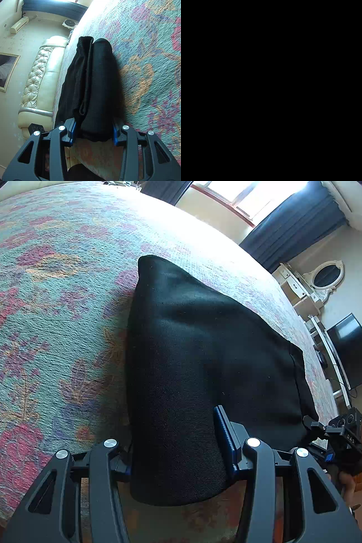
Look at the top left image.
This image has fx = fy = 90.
Of pixel (40, 109) and pixel (54, 78), the one with the larger depth is pixel (54, 78).
Of pixel (48, 56) and pixel (45, 108), the one with the larger depth is pixel (48, 56).
Of pixel (34, 72) and pixel (48, 39), the one with the larger depth is pixel (48, 39).
Of the cream tufted headboard @ (38, 83) and pixel (49, 30), the one with the larger depth is pixel (49, 30).
The direct distance between pixel (45, 108) and pixel (49, 30) works out to 2.21 meters.
The estimated distance from the cream tufted headboard @ (38, 83) to pixel (40, 109) is 0.41 meters.
